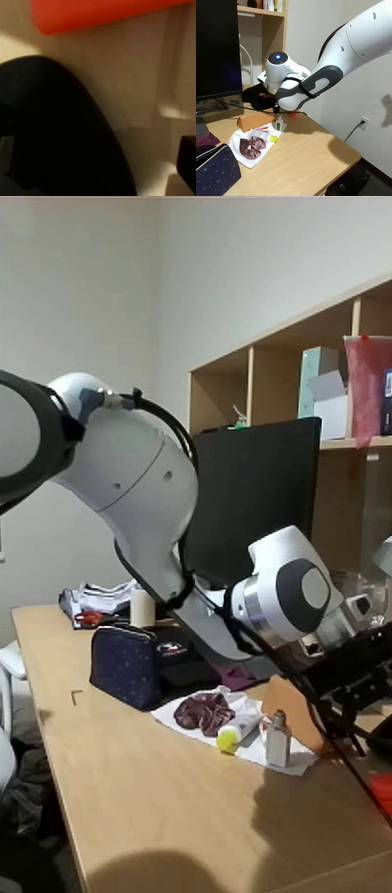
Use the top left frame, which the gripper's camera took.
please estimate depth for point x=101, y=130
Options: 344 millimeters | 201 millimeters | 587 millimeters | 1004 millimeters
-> 201 millimeters
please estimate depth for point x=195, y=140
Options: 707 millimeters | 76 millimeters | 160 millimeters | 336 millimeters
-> 160 millimeters
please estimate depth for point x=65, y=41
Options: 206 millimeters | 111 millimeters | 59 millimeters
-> 206 millimeters
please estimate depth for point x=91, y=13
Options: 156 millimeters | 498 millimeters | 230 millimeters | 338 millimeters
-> 156 millimeters
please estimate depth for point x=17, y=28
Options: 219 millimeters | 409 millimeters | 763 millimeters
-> 219 millimeters
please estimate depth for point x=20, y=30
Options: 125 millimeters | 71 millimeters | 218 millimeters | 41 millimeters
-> 218 millimeters
